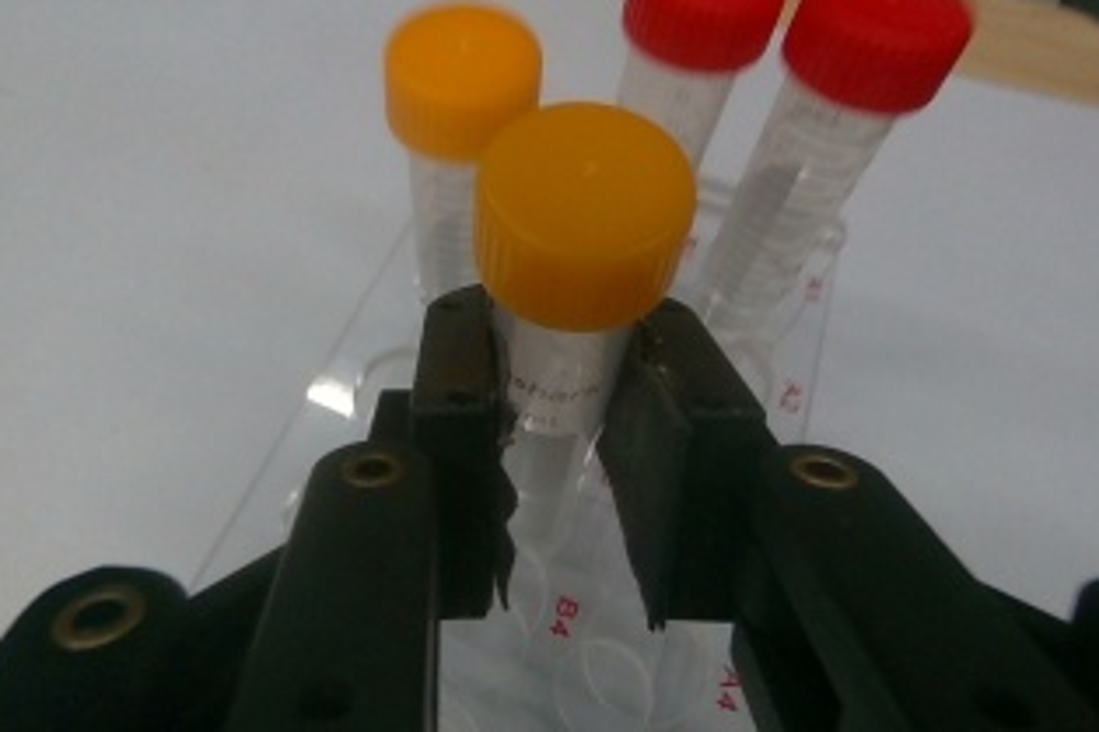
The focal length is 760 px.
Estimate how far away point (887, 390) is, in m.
0.209
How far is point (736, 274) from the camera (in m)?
0.133
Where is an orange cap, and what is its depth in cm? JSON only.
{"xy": [586, 190], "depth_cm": 5.7}
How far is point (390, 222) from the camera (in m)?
0.237
